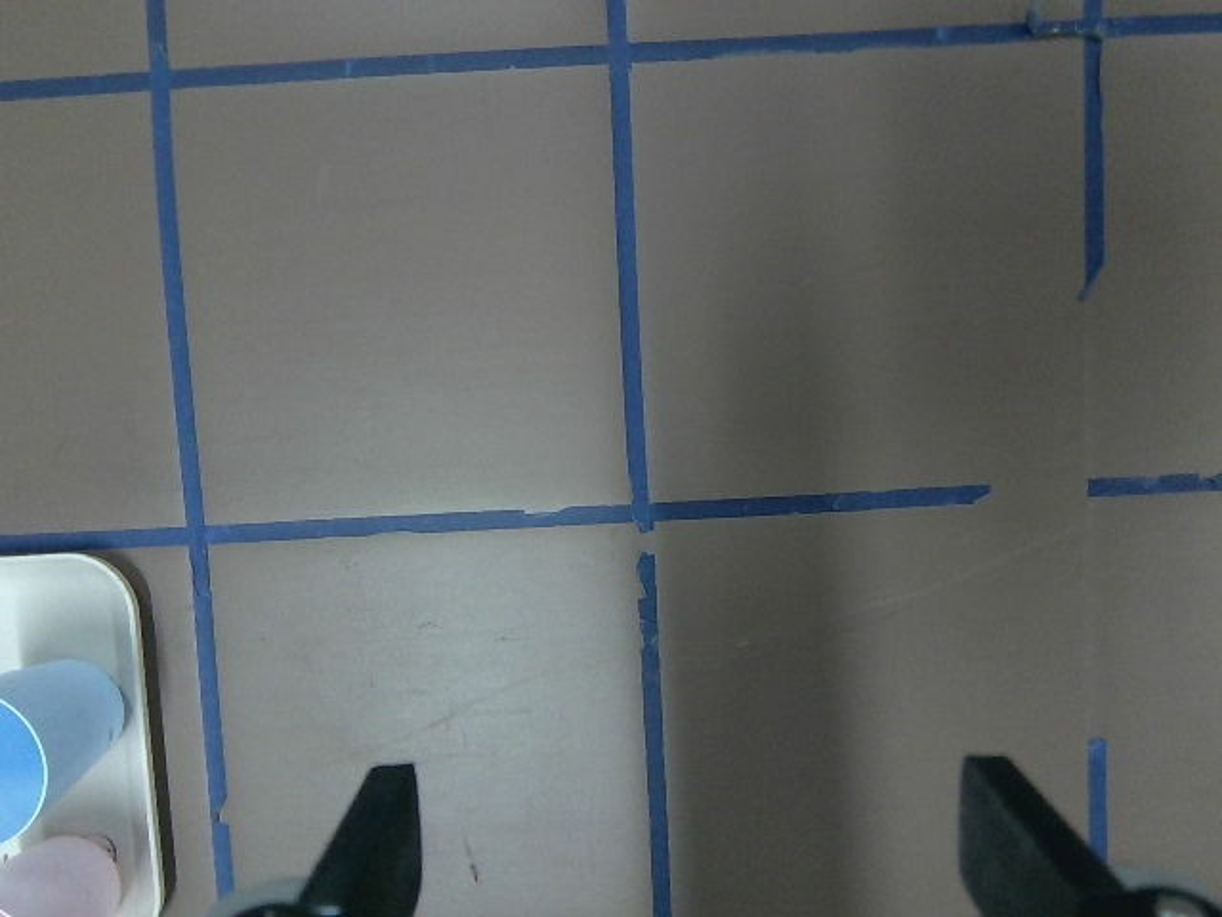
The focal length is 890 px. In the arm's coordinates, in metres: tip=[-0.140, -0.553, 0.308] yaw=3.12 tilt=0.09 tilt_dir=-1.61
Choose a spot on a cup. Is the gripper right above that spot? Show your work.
Cup: pixel (62, 707)
Going straight down, the gripper lands at: (644, 555)
Offset right in the image ~ -0.284 m
Offset up in the image ~ -0.062 m
Image right, in the arm's axes = (cos(yaw), sin(yaw)) = (cos(3.12), sin(3.12)) = (-1.000, 0.022)
Image up, in the arm's axes = (-sin(yaw), cos(yaw)) = (-0.022, -1.000)
Move = offset right * image right + offset up * image up = -0.284 * (-1.000, 0.022) + (-0.062) * (-0.022, -1.000) = (0.285, 0.056) m
New position = tip + move = (-0.140, -0.553) + (0.285, 0.056) = (0.145, -0.497) m
Distance to move = sqrt(0.285**2 + 0.056**2) = 0.290 m
Lined up (within 0.02 m)? 0.290 >= 0.02, so no
